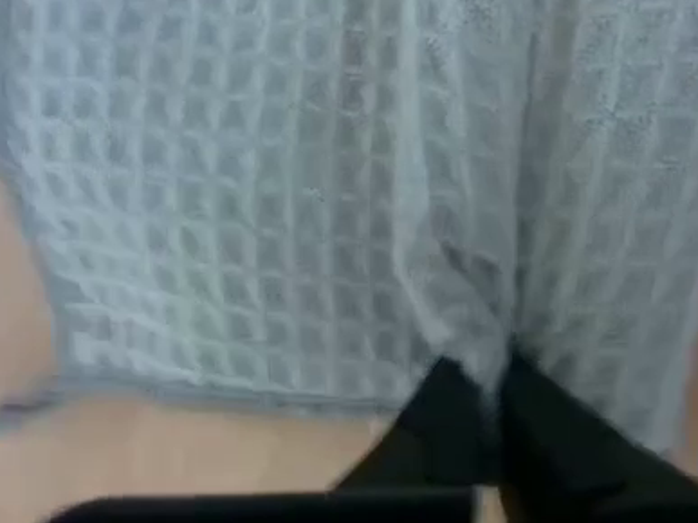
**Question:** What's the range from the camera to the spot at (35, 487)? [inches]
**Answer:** 6.1 inches

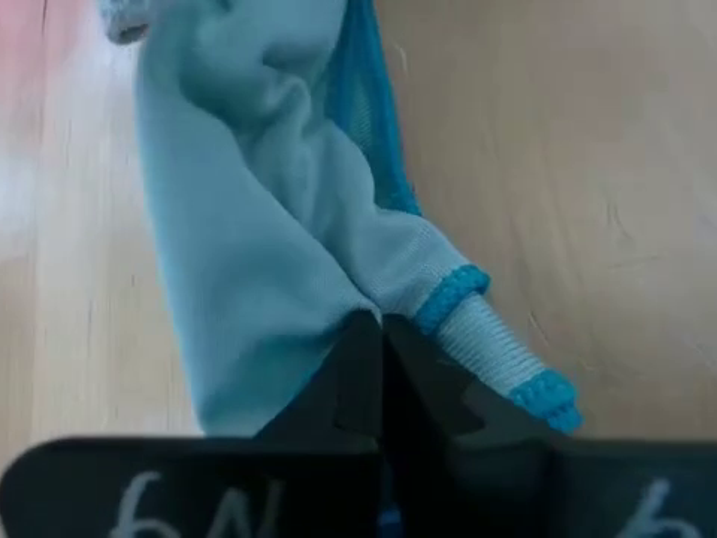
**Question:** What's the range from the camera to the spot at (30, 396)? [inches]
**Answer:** 6.7 inches

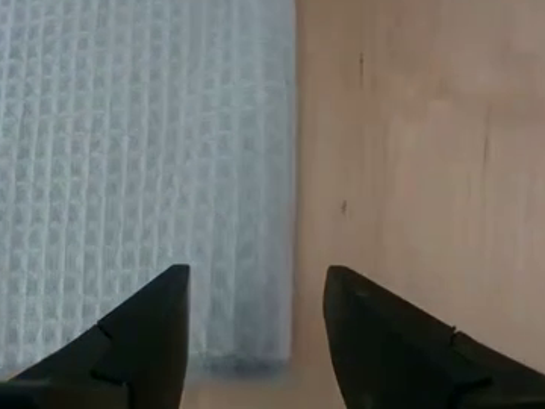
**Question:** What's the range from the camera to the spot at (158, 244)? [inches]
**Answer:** 6.3 inches

